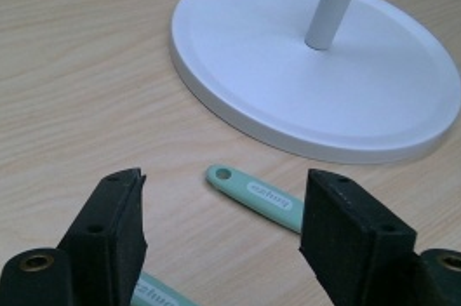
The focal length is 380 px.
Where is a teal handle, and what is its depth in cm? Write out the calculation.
Position in the image: (254, 193)
Opposite edges: (250, 207), (262, 182)
Span in pixels = sqrt((262 - 250)**2 + (207 - 182)**2) = 28 px
Actual span ~ 1.5 cm
Distance from the camera = focal length * actual span / span in pixels = 380 * 1.5 / 28 = 20.4 cm
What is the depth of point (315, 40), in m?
0.262
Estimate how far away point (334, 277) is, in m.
0.093
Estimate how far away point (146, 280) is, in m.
0.157
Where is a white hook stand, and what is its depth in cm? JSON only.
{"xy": [350, 99], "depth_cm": 23.9}
